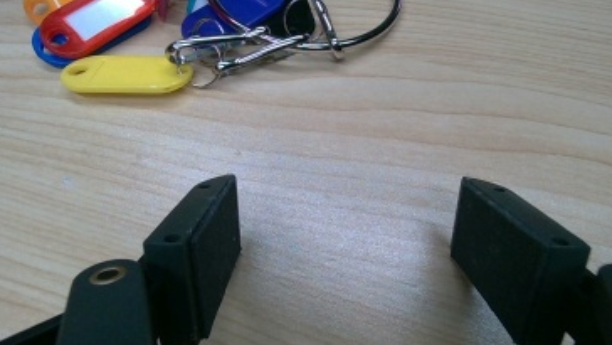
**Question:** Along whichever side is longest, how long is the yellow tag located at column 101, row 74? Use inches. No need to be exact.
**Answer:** 2 inches

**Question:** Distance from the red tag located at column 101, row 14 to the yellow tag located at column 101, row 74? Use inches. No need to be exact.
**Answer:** 1 inch

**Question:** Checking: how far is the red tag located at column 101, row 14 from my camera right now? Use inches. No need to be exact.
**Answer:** 6 inches

